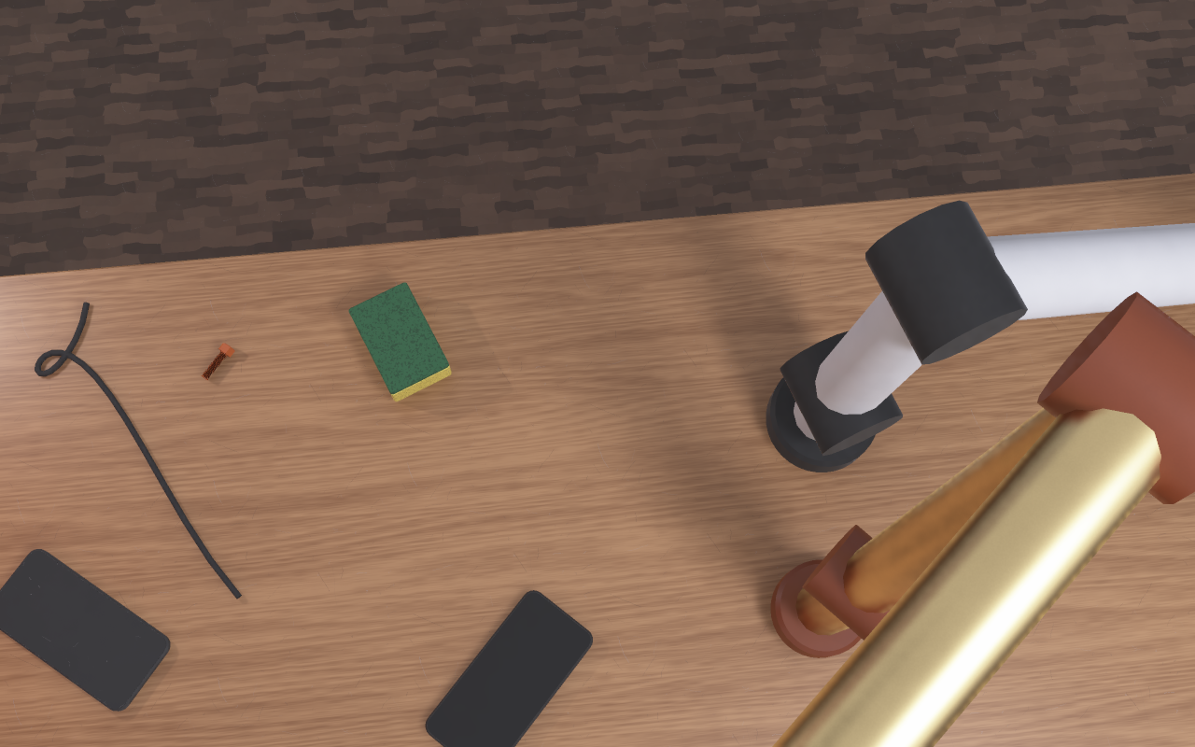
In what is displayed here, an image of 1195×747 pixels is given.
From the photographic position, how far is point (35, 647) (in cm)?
112.3

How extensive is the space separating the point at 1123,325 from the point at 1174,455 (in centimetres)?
5.8

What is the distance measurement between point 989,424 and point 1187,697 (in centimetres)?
29.6

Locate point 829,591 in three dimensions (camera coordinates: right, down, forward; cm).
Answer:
(17.2, 16.1, 94.6)

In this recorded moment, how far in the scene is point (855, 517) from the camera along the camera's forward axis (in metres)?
1.180

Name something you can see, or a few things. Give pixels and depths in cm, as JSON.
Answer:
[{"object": "phone", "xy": [511, 677], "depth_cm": 112.6}, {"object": "bolt", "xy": [218, 359], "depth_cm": 119.8}]

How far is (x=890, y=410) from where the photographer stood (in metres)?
1.070

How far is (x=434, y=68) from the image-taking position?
2.239m

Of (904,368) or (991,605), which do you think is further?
(904,368)

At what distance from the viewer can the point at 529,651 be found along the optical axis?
1132 millimetres

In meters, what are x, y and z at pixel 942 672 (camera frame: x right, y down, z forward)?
(0.140, 0.121, 0.517)

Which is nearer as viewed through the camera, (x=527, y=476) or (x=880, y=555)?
(x=880, y=555)

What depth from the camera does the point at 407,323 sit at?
118.5 centimetres

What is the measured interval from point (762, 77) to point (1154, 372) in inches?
70.62

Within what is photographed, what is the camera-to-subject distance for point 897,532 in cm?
82.3

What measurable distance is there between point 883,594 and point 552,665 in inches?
14.08

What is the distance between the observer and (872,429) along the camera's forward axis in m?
1.081

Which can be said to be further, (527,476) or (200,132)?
(200,132)
